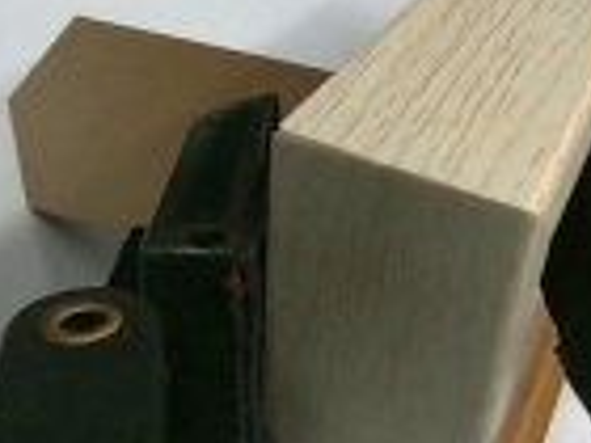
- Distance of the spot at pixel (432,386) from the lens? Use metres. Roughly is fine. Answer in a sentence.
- In this image, the depth of the spot at pixel (432,386) is roughly 0.08 metres.
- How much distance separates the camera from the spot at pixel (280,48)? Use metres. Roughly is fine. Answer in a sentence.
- The depth of the spot at pixel (280,48) is 0.39 metres.
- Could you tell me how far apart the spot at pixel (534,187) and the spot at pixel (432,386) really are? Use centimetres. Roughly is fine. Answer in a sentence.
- The 3D distance between the spot at pixel (534,187) and the spot at pixel (432,386) comes to 2 centimetres.
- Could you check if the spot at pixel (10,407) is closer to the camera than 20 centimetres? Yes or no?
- yes
